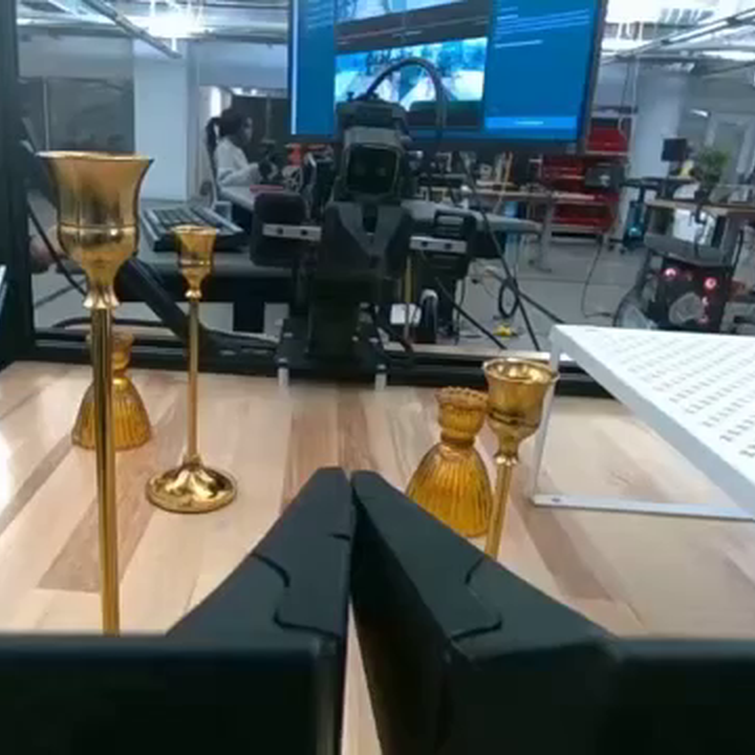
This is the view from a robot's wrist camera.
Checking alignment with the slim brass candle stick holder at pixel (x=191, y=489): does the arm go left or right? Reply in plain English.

Relative to the end effector, the slim brass candle stick holder at pixel (x=191, y=489) falls on the left.

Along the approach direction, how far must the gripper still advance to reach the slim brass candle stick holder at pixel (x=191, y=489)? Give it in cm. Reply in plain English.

The forward offset of the slim brass candle stick holder at pixel (x=191, y=489) from the gripper's fingertips along the gripper's pointing direction is 33.4 cm.

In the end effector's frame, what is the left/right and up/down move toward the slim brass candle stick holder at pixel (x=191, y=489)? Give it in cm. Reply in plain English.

The alignment correction needed for the slim brass candle stick holder at pixel (x=191, y=489) in the gripper frame is 7.8 cm to the left and 19.0 cm down.

